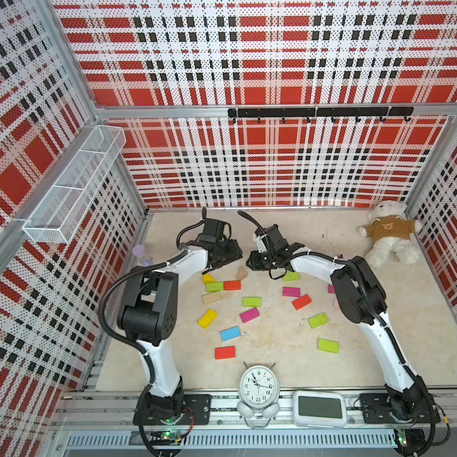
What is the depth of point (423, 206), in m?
1.17
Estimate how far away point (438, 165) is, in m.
1.05
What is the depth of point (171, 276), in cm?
53.5
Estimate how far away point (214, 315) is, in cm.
91.6
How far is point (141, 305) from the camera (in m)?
0.51
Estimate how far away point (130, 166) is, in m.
1.10
